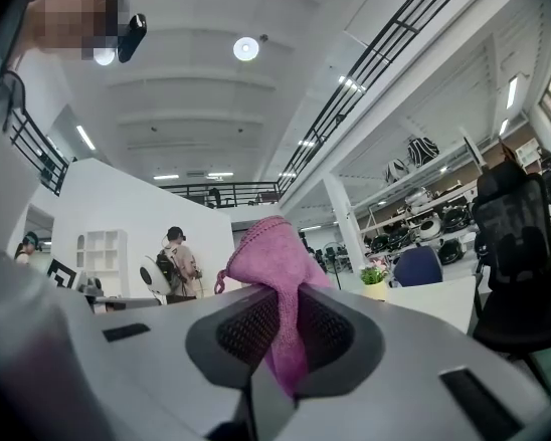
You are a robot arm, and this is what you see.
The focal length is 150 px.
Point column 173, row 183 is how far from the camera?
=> Roughly 7613 mm from the viewpoint.
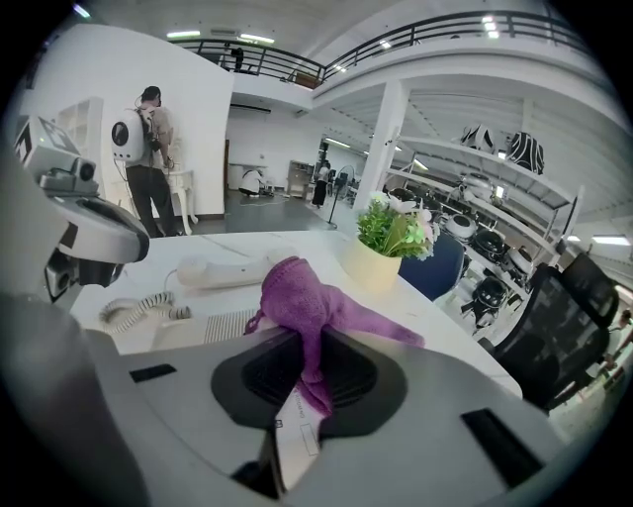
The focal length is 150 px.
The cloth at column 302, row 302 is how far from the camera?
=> Roughly 100 mm from the viewpoint.
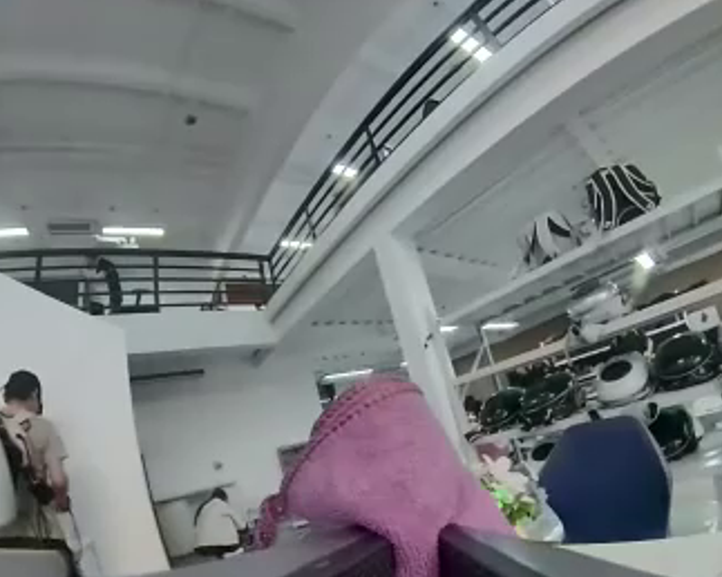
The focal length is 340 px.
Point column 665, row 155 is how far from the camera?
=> Roughly 2364 mm from the viewpoint.
